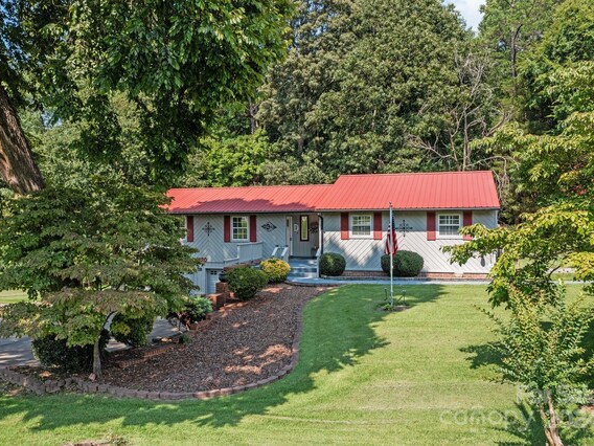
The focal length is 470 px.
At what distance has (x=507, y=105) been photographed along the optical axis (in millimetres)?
33520

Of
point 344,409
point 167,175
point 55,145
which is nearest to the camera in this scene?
point 344,409

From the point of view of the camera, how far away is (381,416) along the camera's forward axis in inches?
257

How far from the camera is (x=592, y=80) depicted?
6.69 meters

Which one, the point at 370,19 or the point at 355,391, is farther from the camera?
the point at 370,19

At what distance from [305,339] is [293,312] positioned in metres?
2.96

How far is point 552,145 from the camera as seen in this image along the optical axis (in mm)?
7092

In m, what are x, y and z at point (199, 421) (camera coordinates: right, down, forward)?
(-1.37, 2.78, 6.57)

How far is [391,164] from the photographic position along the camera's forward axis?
30.8 m

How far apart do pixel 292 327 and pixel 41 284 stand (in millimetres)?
6508

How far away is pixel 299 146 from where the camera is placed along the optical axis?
34070 mm

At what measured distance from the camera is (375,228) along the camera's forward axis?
69.5 feet

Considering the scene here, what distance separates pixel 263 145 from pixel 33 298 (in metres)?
26.9

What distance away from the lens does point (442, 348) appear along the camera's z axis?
9.57 metres

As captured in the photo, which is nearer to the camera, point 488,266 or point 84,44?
point 84,44

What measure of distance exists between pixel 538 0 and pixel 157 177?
133 ft

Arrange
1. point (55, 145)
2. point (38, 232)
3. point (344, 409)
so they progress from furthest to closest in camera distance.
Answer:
point (55, 145) → point (38, 232) → point (344, 409)

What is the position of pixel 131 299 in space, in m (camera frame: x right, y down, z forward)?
(-2.71, 1.26, 7.62)

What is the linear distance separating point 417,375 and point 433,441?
8.48 ft

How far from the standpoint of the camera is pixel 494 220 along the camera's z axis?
1998cm

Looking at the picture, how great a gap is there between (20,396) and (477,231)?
321 inches

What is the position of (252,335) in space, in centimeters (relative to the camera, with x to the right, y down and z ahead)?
(-112, 284, 1184)

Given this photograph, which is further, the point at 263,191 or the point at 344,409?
the point at 263,191
